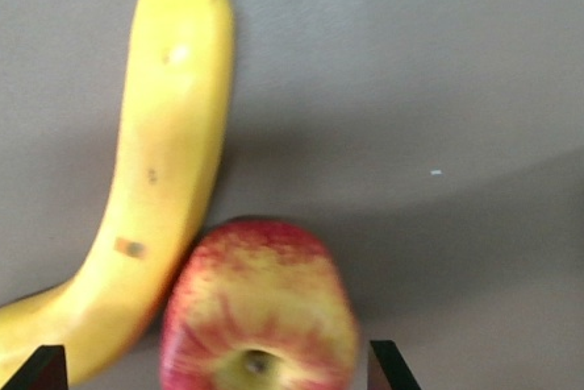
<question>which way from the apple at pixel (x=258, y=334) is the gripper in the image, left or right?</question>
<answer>Left.</answer>
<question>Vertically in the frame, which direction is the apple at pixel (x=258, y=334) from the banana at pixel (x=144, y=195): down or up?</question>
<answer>Down.</answer>
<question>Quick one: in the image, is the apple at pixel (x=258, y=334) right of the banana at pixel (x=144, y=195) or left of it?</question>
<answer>Right.</answer>
